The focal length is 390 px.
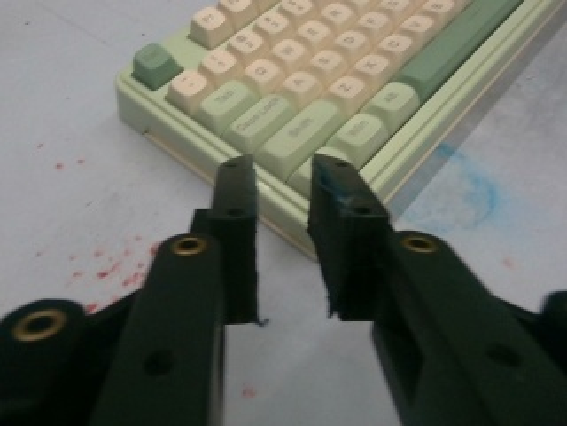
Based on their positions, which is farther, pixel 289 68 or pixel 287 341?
pixel 289 68

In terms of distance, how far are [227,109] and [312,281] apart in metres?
0.082

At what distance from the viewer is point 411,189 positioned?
174 mm

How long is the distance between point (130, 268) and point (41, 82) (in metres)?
0.163

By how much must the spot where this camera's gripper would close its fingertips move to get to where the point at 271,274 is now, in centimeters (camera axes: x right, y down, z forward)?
(-0.4, 2.9, 4.9)

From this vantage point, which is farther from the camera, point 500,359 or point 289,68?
point 289,68

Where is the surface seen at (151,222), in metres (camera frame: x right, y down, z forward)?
(-0.061, 0.004, 0.175)

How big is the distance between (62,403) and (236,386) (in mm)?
90

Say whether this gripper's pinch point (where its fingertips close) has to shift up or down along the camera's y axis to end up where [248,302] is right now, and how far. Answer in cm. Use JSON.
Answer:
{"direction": "down", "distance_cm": 2.5}

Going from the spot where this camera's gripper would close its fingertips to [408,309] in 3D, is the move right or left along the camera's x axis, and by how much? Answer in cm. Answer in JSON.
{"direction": "right", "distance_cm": 2.3}

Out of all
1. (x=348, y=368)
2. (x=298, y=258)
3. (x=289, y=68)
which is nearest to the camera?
(x=348, y=368)

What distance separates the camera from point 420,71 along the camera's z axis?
6.81 inches

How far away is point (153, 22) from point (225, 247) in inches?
9.75

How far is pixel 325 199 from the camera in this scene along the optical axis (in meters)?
0.099

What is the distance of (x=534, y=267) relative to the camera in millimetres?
151

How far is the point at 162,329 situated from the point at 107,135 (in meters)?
0.182

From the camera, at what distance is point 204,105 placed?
16.7 centimetres

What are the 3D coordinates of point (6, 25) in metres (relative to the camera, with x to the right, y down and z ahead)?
(-0.216, -0.146, 0.286)

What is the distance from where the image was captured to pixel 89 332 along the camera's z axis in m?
0.062

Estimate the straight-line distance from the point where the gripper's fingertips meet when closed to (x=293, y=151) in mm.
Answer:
48

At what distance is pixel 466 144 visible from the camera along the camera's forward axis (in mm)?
185

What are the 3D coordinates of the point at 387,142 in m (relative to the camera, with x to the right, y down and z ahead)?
(0.043, -0.029, 0.164)

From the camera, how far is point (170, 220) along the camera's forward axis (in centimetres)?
17.5

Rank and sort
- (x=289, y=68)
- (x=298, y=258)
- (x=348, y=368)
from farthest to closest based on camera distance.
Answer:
(x=289, y=68)
(x=298, y=258)
(x=348, y=368)

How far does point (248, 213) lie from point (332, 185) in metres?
0.025

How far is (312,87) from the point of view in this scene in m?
0.172
